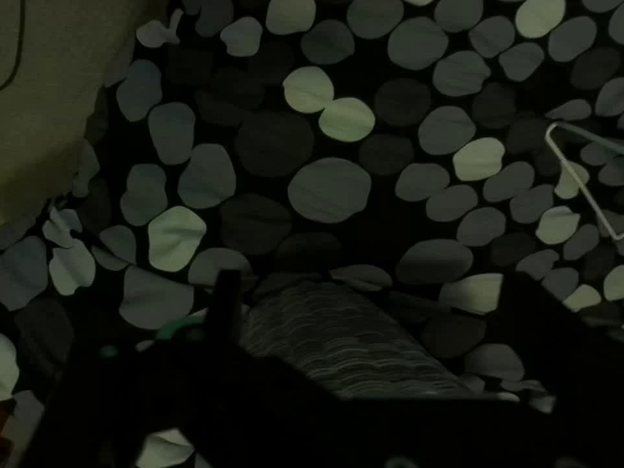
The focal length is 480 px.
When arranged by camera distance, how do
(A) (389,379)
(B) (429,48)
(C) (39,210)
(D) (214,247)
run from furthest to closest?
(C) (39,210) > (D) (214,247) > (B) (429,48) > (A) (389,379)

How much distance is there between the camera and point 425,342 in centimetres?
63.7

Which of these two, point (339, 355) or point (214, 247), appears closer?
point (339, 355)

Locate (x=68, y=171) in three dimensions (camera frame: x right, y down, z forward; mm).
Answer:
(-560, -145, 1062)

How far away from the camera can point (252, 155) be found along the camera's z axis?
1.621ft

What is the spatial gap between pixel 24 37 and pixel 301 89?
76.5 cm

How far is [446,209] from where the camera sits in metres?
0.538

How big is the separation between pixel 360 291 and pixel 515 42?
0.302 m

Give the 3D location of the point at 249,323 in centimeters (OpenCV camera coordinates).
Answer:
(-7.0, 10.0, 52.7)

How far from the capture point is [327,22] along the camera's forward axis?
1.480 feet

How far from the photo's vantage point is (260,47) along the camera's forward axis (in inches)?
18.28

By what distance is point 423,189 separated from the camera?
1.710 feet

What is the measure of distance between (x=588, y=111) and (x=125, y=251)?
521 millimetres

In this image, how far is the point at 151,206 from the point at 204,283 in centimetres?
10.7

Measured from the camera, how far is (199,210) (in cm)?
51.6

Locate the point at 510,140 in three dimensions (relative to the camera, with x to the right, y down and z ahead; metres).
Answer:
(0.204, -0.096, 0.509)

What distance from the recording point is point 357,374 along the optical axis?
0.363m

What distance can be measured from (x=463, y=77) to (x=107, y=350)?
17.80 inches

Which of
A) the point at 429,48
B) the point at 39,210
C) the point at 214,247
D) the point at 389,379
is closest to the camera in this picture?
the point at 389,379

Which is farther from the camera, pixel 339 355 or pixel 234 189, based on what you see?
pixel 234 189

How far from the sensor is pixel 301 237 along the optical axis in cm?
53.1

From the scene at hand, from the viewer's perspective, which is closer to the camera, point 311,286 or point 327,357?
point 327,357

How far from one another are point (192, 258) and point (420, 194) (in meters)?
0.263
